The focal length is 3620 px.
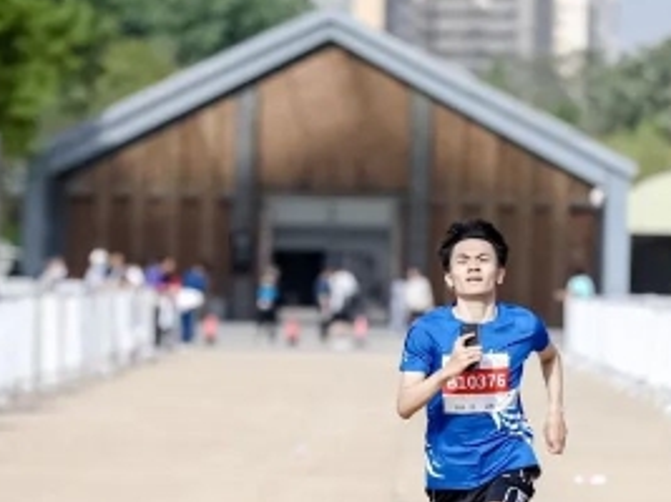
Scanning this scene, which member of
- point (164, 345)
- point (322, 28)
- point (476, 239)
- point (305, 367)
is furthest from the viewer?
point (322, 28)

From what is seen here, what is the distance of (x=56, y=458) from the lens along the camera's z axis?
27.7m

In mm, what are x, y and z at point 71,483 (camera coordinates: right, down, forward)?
(-1783, 1572, 24543)

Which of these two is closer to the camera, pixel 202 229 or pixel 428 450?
pixel 428 450

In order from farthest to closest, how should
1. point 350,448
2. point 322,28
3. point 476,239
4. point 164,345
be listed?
1. point 322,28
2. point 164,345
3. point 350,448
4. point 476,239

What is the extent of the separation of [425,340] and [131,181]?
65154mm

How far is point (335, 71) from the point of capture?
3036 inches

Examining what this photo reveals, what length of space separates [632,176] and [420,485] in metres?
52.3

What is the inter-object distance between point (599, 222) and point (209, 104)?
8.66 meters

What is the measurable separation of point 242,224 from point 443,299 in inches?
213

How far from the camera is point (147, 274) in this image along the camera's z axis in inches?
2684

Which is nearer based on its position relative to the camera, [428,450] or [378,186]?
[428,450]

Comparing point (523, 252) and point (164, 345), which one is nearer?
point (164, 345)

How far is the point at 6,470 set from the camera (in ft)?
85.3

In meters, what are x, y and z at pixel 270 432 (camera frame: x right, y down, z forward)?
(-0.58, 1.61, 32.07)

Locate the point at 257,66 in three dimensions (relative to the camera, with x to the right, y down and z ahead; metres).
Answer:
(-1.64, -3.90, 76.74)

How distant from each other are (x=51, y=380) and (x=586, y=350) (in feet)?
53.5

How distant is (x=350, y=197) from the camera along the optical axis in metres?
77.5

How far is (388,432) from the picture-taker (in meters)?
32.4

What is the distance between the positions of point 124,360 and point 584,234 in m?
26.0

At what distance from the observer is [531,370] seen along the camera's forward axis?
166ft

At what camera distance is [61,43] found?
72.9 meters

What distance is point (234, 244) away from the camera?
77218 millimetres
